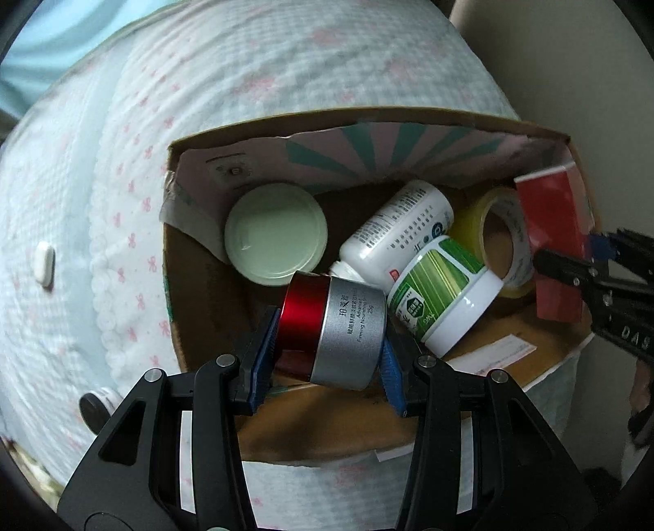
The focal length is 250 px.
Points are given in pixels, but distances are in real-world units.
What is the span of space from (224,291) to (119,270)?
0.14 m

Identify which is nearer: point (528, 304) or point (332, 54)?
point (528, 304)

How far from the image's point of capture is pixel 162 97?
22.3 cm

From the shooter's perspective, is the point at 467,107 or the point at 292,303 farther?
the point at 467,107

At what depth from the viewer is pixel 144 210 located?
0.20 meters

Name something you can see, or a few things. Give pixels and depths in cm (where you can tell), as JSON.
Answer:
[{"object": "red cap", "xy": [300, 325], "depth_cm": 9.8}, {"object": "quilted bedspread", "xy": [254, 82], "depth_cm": 24.6}, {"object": "pale green jar", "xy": [276, 233]}, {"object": "green-labelled tub", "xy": [444, 296]}, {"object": "white pill bottle", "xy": [399, 231], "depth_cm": 13.5}]

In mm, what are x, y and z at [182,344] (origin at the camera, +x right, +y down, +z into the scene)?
(-67, 36, 101)

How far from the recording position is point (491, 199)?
14.1cm

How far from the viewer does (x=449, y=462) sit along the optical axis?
0.04 metres

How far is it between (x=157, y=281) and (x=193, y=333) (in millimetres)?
117

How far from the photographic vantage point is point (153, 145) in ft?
0.69

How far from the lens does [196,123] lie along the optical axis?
0.22 m

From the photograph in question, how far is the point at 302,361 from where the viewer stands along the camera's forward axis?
3.89 inches

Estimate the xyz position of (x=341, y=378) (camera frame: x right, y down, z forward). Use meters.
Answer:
(0.007, 0.047, 0.101)

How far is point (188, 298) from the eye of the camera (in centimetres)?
11.7

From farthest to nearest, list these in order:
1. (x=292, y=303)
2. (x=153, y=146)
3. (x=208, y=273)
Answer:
(x=153, y=146) → (x=208, y=273) → (x=292, y=303)

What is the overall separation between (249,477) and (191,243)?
0.717 ft

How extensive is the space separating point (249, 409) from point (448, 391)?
0.06 meters
